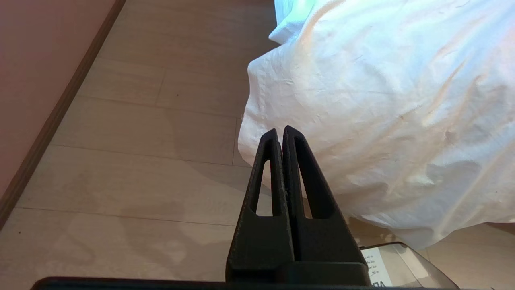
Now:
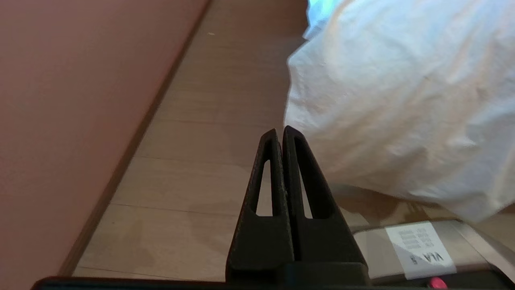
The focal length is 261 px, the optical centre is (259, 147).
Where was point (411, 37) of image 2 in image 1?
[393, 67]
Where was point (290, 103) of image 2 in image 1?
[247, 116]
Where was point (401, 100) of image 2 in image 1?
[371, 136]
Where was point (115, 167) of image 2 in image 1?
[21, 161]
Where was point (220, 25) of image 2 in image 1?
out of view
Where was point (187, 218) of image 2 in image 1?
[120, 224]
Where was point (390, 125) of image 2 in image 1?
[356, 159]
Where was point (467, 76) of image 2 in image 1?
[441, 120]
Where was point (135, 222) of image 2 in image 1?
[52, 231]
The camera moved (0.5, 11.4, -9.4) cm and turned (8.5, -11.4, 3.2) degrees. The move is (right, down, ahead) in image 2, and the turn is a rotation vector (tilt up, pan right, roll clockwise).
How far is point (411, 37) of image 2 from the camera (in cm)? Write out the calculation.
Match in image 1: (393, 67)
Lens distortion: small
Without the rotation = (393, 67) rotated by (-8.5, 11.4, -3.2) degrees = (456, 91)
Shift in y = 91 - 37 = 54 px
Pixels from centre = 91 - 147 = -56 px
Depth = (focal length * move down - pixels from centre * move ahead) / shift = (261 * 11.4 - (-56) * (-9.4)) / 54 = (2975.4 - 526.4) / 54 = 2449 / 54 = 45.4 cm
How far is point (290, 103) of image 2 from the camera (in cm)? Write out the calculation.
Match in image 1: (247, 116)
Lens distortion: small
Without the rotation = (247, 116) rotated by (-8.5, 11.4, -3.2) degrees = (299, 154)
Shift in y = 154 - 103 = 51 px
Pixels from centre = 154 - 147 = 7 px
Depth = (focal length * move down - pixels from centre * move ahead) / shift = (261 * 11.4 - 7 * (-9.4)) / 51 = (2975.4 - (-65.8)) / 51 = 3041.2 / 51 = 59.6 cm
